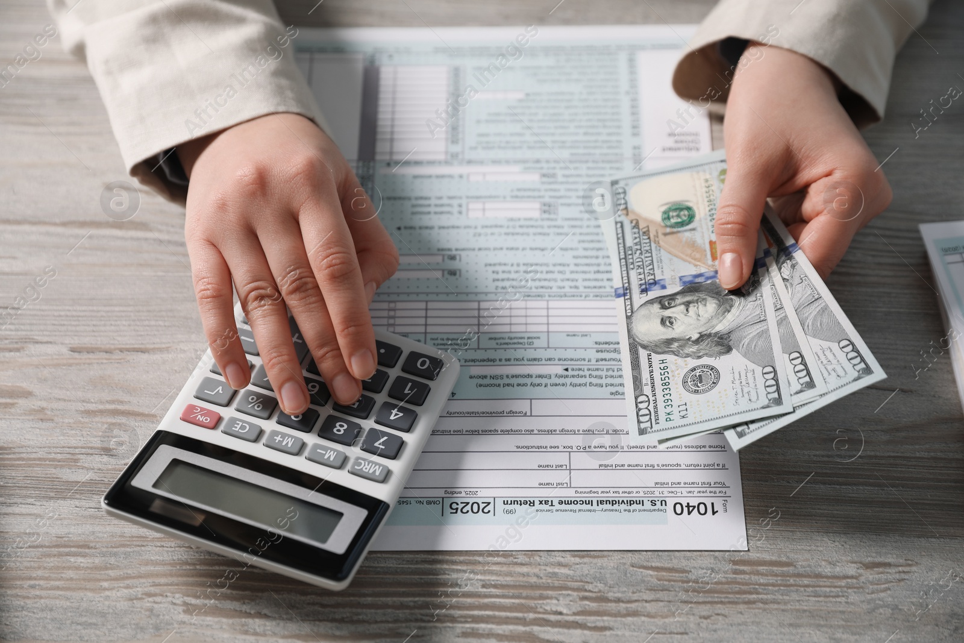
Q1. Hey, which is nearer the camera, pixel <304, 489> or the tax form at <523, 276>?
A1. pixel <304, 489>

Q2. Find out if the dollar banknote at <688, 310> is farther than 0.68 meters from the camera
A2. no

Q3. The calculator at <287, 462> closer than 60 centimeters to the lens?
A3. yes

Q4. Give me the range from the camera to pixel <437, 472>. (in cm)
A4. 32.1 centimeters

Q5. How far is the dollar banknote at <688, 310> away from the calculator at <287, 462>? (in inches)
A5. 7.4 inches

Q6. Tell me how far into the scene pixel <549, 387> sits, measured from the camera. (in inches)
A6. 13.3 inches

